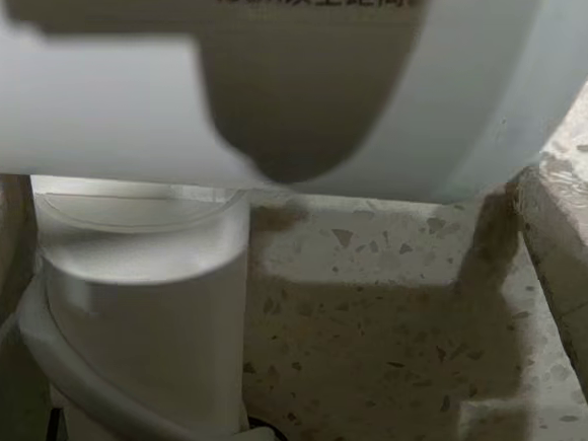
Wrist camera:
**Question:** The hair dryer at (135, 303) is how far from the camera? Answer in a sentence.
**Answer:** I'd say 0.100m.

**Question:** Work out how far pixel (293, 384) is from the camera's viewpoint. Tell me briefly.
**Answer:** Maybe 0.156m.

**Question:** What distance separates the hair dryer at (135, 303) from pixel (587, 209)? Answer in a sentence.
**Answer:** They're about 0.075m apart.

